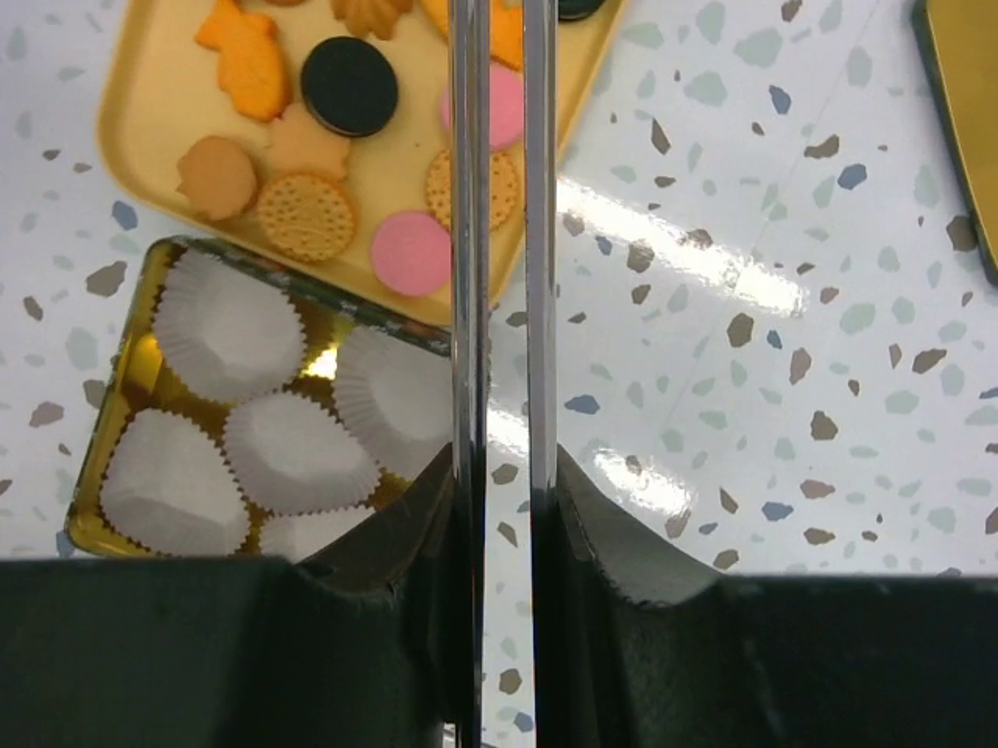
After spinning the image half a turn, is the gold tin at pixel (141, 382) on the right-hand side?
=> yes
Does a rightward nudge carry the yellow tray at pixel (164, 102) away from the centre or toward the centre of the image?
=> toward the centre
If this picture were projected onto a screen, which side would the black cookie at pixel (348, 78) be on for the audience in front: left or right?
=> left
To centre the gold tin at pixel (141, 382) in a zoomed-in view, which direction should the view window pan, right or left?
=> left
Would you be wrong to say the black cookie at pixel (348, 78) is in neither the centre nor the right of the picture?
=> no
